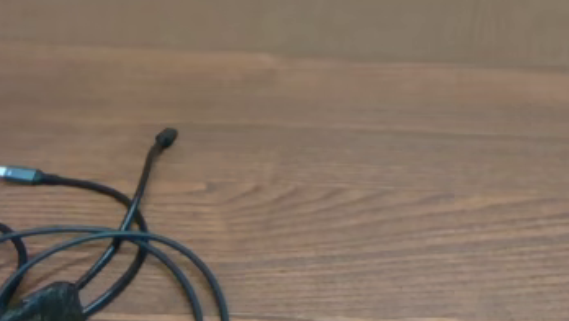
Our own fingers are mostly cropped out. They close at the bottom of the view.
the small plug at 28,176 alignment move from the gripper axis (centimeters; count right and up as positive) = [-23.2, -12.6]
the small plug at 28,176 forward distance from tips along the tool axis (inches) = 10.0
